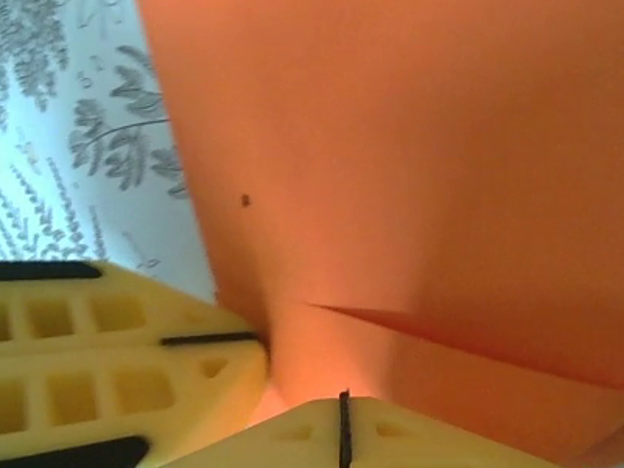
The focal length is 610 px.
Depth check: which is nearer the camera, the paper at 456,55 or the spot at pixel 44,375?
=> I'd say the paper at 456,55.
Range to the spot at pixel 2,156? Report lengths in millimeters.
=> 234 mm or so.
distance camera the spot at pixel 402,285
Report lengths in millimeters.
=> It's 97 mm away.
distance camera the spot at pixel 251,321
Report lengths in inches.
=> It's roughly 5.3 in from the lens.
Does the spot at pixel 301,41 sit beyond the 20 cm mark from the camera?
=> no
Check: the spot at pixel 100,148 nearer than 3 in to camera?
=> no
